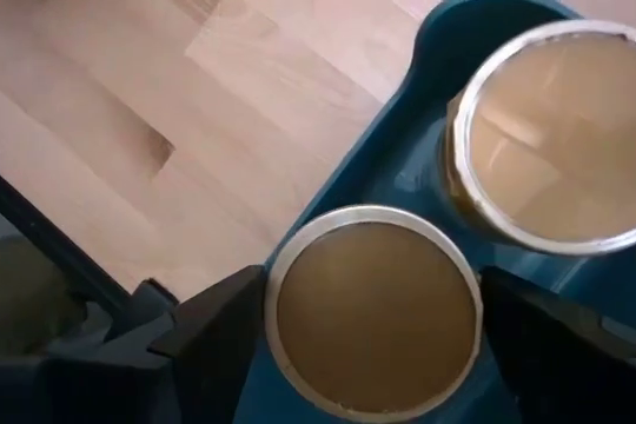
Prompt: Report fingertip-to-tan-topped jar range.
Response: 13 millimeters

